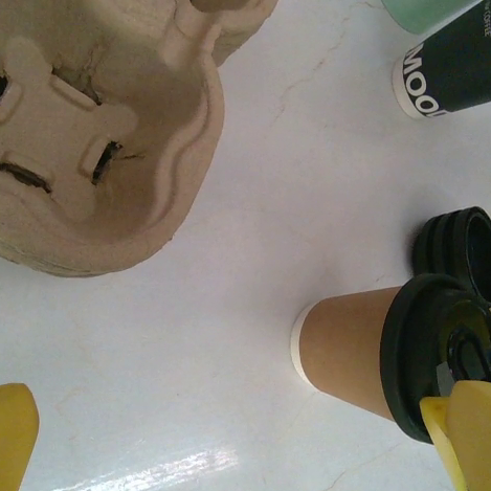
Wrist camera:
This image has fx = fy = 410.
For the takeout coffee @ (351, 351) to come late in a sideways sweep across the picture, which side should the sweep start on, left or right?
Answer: Left
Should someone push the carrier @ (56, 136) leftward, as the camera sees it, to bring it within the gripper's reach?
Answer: No
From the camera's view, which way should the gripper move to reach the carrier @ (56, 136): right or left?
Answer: Left
